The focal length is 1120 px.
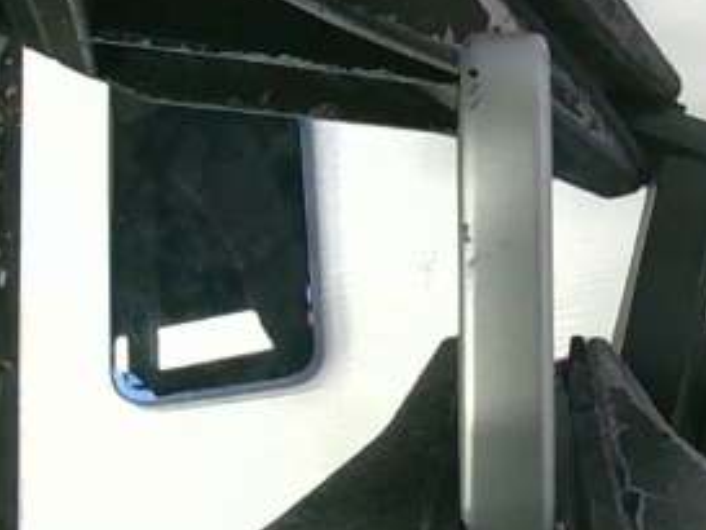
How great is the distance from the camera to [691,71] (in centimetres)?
39.6

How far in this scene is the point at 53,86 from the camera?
1.457ft

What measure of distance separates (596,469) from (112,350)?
0.318 metres

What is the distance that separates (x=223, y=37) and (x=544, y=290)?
70 mm

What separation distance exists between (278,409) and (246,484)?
2.6 centimetres

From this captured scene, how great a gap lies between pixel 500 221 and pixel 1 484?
1.117 feet

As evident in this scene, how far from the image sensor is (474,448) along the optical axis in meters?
0.088

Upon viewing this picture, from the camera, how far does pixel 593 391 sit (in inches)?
4.63

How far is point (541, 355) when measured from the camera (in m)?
0.088

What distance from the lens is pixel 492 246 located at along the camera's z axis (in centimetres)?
9.0

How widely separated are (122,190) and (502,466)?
0.342 m

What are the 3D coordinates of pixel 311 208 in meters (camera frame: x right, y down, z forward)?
(-0.012, -0.020, 0.404)

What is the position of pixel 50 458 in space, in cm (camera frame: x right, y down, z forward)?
(-9.7, 6.4, 39.6)

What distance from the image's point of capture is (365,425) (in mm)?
377

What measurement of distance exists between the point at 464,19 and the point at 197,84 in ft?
0.168

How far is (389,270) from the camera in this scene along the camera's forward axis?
0.393m

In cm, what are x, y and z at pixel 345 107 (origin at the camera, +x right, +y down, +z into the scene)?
(0.0, -2.3, 16.7)

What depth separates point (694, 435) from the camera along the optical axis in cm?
15.6
